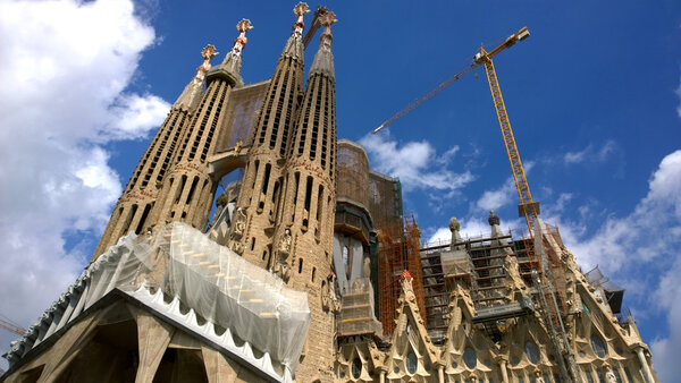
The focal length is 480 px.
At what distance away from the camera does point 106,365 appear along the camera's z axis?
21.0 meters

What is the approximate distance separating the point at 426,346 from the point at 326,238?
26.7 feet

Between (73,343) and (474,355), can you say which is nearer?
(73,343)

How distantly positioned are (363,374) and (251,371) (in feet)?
35.3

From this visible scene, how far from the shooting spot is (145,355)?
16.3 meters

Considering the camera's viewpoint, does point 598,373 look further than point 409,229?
No

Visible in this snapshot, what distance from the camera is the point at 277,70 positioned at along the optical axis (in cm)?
3766

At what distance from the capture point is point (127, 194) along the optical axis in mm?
31547

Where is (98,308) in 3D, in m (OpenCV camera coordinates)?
(-9.36, 4.54, 18.61)

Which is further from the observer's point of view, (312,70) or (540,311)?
(312,70)

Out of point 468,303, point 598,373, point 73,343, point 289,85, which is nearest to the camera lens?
point 73,343

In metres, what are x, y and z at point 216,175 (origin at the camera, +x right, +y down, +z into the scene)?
(-8.95, -1.19, 34.69)

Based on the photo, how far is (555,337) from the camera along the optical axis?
24000 mm

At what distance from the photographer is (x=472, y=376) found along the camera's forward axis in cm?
2477

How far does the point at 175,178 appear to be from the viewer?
31484mm

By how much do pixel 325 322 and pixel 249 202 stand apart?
8575 millimetres

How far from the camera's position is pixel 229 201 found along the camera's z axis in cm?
3731

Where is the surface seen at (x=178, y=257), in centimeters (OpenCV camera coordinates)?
(-622, 255, 1852)

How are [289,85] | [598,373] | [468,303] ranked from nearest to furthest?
[598,373]
[468,303]
[289,85]

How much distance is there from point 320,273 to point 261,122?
41.6ft

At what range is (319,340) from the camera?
22.5 meters

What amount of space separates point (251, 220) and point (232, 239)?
1.49 metres

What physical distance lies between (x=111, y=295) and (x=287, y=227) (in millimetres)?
9376
